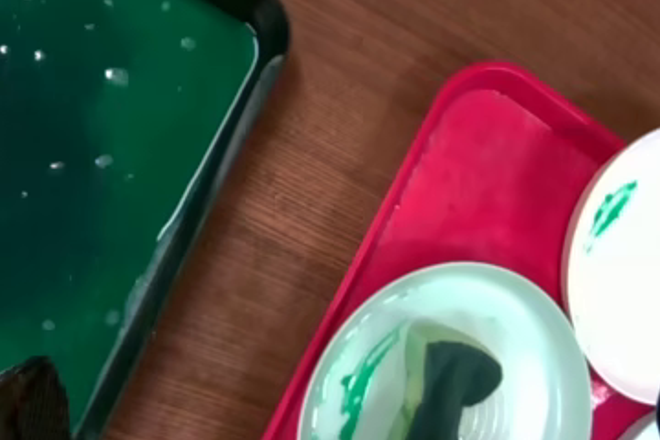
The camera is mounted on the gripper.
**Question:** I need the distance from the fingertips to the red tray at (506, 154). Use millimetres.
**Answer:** 290

